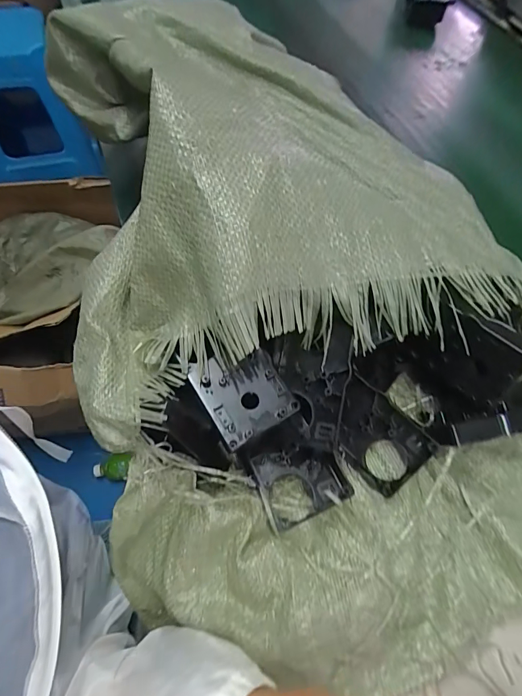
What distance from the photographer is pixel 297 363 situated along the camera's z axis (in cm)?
30.2

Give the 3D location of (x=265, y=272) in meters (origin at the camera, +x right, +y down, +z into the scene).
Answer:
(0.003, -0.048, 0.242)

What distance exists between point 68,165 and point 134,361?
1.498m

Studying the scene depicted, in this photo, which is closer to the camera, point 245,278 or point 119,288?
point 245,278

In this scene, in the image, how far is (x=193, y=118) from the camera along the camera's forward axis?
247mm

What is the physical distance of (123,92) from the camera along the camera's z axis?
0.374m

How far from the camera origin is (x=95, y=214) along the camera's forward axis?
3.729ft

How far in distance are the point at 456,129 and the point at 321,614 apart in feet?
2.812

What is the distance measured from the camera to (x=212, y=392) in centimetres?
26.7

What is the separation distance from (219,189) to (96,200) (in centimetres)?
101.2

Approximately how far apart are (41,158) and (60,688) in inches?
65.42

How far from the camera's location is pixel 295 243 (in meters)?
0.250

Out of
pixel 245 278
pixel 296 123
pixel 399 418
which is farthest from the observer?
pixel 296 123

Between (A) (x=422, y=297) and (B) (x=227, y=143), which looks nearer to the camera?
(B) (x=227, y=143)

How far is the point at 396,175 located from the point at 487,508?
0.969ft

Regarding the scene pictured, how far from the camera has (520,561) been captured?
0.265 meters

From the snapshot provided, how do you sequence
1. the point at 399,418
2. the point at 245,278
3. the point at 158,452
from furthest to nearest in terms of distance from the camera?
1. the point at 399,418
2. the point at 158,452
3. the point at 245,278

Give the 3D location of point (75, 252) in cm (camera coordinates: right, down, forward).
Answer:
(-47.9, -24.8, 97.7)

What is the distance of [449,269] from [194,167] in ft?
0.625

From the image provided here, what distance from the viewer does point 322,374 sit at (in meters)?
0.275

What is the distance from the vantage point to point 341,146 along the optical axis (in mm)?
360

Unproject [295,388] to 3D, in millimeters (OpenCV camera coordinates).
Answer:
(27, 31, 293)

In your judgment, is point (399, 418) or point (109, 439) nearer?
point (109, 439)
